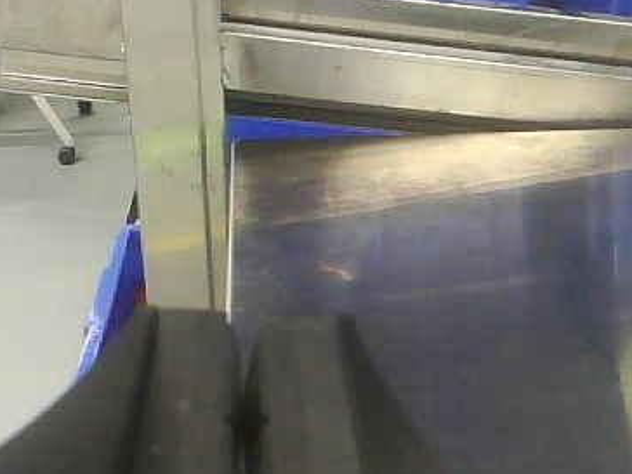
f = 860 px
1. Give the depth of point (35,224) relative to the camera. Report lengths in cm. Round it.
236 cm
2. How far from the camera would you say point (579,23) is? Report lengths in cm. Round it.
59 cm
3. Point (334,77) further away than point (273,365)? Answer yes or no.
yes
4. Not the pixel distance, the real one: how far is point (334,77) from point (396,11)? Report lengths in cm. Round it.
7 cm
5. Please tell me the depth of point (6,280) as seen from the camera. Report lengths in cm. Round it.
214 cm
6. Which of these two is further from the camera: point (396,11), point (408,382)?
point (396,11)
